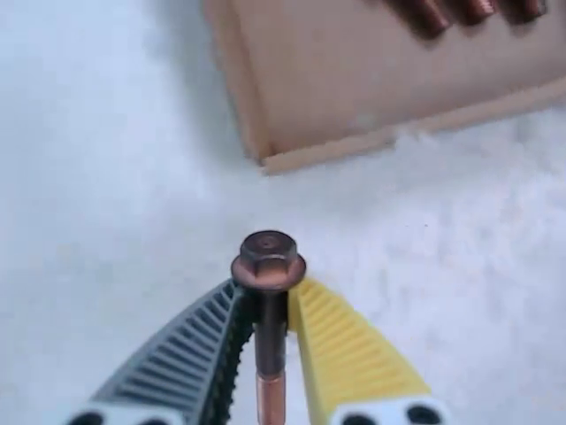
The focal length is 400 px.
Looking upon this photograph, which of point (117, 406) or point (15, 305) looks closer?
point (117, 406)

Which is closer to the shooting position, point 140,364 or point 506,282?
point 140,364

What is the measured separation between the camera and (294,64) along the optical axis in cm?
18.2

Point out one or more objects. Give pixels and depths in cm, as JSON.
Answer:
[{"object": "copper bolt", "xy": [268, 263], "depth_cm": 11.5}]

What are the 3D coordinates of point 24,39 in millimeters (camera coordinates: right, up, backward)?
(-128, 85, -196)

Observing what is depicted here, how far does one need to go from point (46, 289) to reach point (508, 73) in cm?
23.1

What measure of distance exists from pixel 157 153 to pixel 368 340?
0.134m

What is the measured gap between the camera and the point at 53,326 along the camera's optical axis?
0.189 m

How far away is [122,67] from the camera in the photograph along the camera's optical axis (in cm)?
19.1

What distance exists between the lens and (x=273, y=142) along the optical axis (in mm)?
182

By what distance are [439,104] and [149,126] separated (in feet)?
0.432

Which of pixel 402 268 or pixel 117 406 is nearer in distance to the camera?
pixel 117 406

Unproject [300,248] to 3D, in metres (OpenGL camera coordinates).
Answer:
(0.007, -0.016, -0.180)

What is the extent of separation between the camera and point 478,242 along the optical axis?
6.84 inches

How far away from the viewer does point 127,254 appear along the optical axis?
187mm

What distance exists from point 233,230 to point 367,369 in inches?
4.20

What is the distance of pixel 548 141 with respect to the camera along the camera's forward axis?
172 millimetres

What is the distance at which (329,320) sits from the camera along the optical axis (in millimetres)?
104
